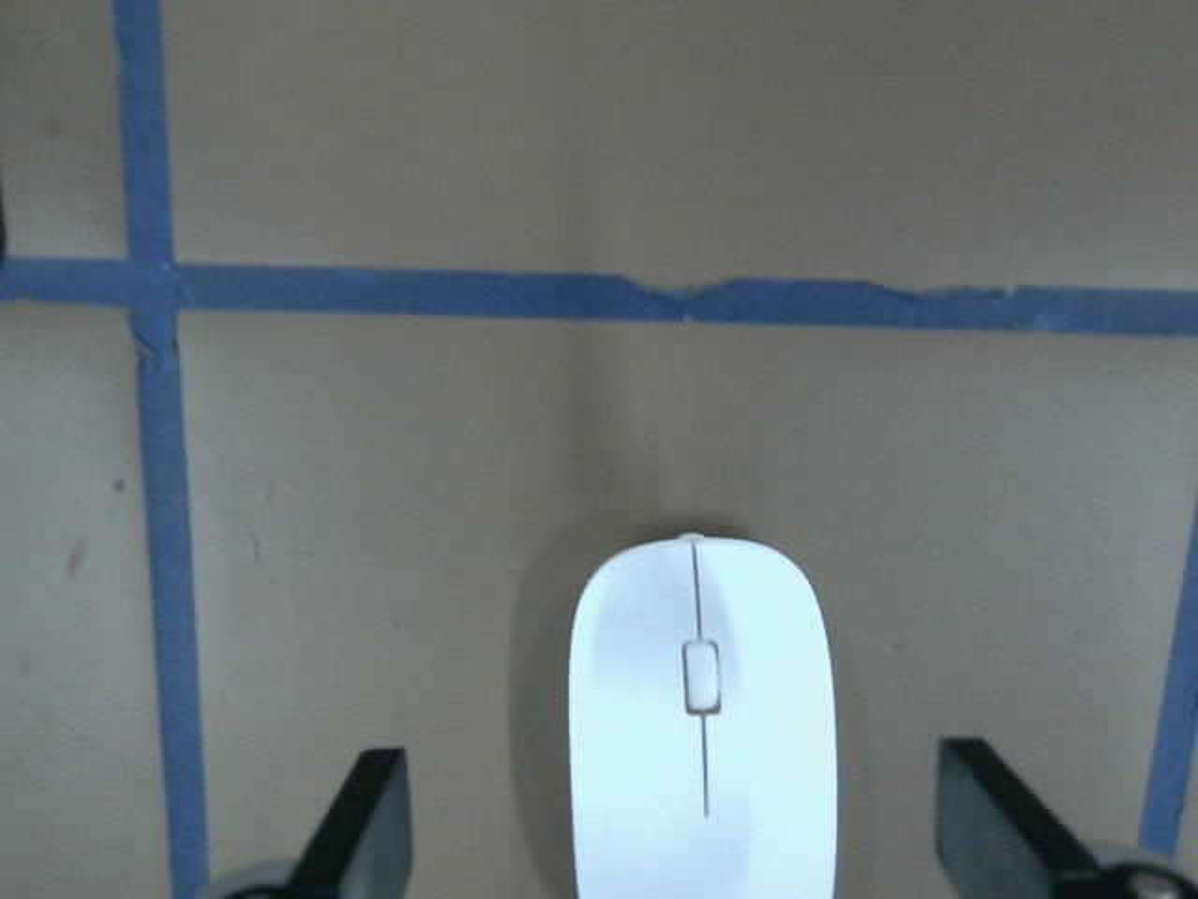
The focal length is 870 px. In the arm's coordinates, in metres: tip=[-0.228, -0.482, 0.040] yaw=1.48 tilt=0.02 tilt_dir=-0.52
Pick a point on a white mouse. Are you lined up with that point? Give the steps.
White mouse: at (701, 665)
Spot straight below the gripper: (659, 705)
Offset right in the image ≈ 0.009 m
Offset up in the image ≈ 0.008 m
Image right, in the arm's axes = (cos(yaw), sin(yaw)) = (cos(1.48), sin(1.48)) = (0.091, 0.996)
Image up, in the arm's axes = (-sin(yaw), cos(yaw)) = (-0.996, 0.091)
Move = offset right × image right + offset up × image up = 0.009 × (0.091, 0.996) + 0.008 × (-0.996, 0.091) = (-0.007, 0.010) m
Goal = tip + move = (-0.228, -0.482) + (-0.007, 0.010) = (-0.235, -0.472) m
Length of the move = √((-0.007)² + 0.010²) = 0.012 m
Lined up (within 0.02 m)? 0.012 < 0.02, so yes
